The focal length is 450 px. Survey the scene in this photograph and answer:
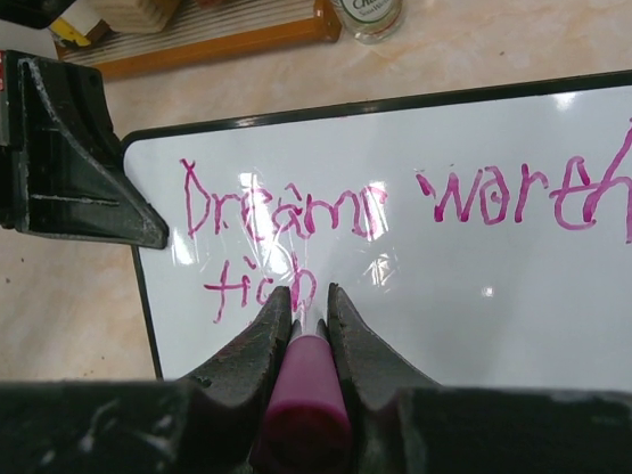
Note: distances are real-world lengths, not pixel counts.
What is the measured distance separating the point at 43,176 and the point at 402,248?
0.687 ft

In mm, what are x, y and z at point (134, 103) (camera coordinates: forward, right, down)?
(557, -226, -167)

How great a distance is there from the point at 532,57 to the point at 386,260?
242mm

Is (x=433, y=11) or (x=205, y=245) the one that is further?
(x=433, y=11)

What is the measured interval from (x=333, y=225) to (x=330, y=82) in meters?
0.251

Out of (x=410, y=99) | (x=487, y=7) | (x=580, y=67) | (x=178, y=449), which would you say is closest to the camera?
(x=178, y=449)

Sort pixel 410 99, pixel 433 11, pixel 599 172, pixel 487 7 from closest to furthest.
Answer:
pixel 599 172, pixel 410 99, pixel 487 7, pixel 433 11

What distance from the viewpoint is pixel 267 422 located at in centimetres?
7.2

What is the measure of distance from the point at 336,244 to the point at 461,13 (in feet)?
0.949

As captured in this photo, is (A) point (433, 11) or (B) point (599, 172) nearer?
(B) point (599, 172)

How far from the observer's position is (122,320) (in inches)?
16.63

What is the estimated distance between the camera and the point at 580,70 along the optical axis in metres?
0.322

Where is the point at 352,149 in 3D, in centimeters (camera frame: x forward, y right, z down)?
(20.7, 1.7, -4.0)

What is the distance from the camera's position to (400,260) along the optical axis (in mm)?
210

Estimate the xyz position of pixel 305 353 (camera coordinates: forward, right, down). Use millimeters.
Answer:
(94, -2, 25)

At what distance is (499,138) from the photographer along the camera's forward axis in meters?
0.181

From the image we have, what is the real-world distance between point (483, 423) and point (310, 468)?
0.153 feet

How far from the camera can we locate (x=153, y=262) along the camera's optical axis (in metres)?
0.274

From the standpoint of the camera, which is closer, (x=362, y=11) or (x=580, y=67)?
(x=580, y=67)

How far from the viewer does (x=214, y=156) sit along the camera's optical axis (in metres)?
0.239

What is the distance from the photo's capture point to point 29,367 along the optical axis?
1.486 feet

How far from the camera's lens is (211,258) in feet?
0.837

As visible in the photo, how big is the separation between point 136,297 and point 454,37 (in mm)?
376
